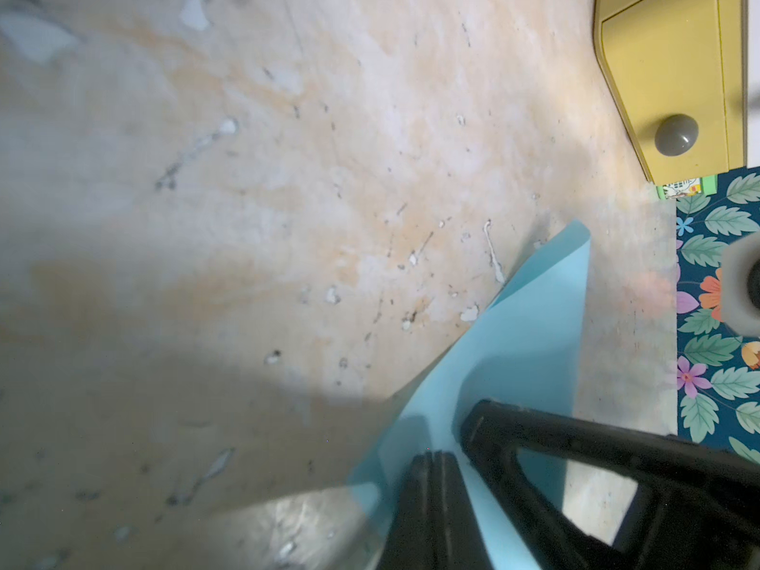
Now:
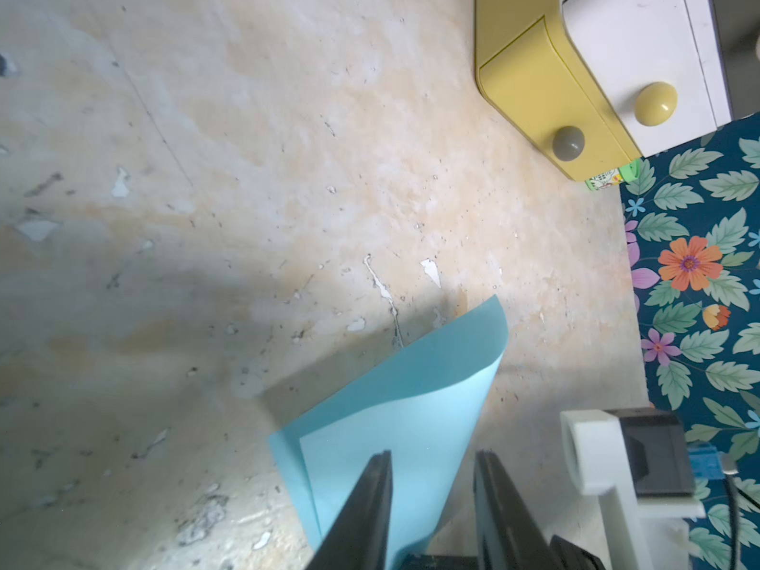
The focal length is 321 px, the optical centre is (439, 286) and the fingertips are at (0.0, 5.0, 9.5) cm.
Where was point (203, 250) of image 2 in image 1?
[306, 159]
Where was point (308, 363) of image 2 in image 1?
[416, 360]
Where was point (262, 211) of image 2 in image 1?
[385, 124]
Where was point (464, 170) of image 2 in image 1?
[576, 140]
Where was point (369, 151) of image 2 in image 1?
[501, 82]
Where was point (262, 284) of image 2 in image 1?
[375, 233]
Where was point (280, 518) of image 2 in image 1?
out of view
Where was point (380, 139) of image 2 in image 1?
[512, 71]
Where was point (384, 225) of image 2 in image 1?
[506, 186]
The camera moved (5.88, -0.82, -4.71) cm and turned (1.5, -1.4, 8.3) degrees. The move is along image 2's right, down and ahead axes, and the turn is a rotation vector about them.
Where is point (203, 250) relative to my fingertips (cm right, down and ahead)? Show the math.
Match in image 1: (306, 159)
Lens distortion: small
Without the rotation = (306, 159) rotated by (-1.5, 1.4, -8.3) degrees = (300, 189)
Disparity in x = 300 - 203 = 97 px
Pixels from centre = 300 - 439 = -139 px
Depth = (focal length × move right - pixels from centre × move ahead) / disparity = (321 × 5.88 - (-139) × (-4.71)) / 97 = (1887.48 - 654.69) / 97 = 1232.79 / 97 = 12.7 cm
Right of the camera = (x - centre x) × depth / focal length = (203 - 439) × 12.7 / 321 = -9.3 cm
Down from the camera = (y - centre y) × depth / focal length = (250 - 286) × 12.7 / 321 = -1.4 cm
Offset = (right, down, depth) - fingertips = (-9.3, -1.4, 12.7) - (0.0, 5.0, 9.5) = (-9.3, -6.4, 3.2) cm
Between the fingers? no
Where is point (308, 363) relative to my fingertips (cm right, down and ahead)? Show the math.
Match in image 1: (416, 360)
Lens distortion: small
Without the rotation = (416, 360) rotated by (-1.5, 1.4, -8.3) degrees = (435, 371)
Disparity in x = 435 - 308 = 127 px
Pixels from centre = 435 - 439 = -4 px
Depth = (focal length × move right - pixels from centre × move ahead) / disparity = (321 × 5.88 - (-4) × (-4.71)) / 127 = (1887.48 - 18.84) / 127 = 1868.64 / 127 = 14.7 cm
Right of the camera ≈ -6.0 cm
Down from the camera ≈ 3.3 cm
Offset = (right, down, depth) - fingertips = (-6.0, 3.3, 14.7) - (0.0, 5.0, 9.5) = (-6.0, -1.7, 5.2) cm
Between the fingers? no
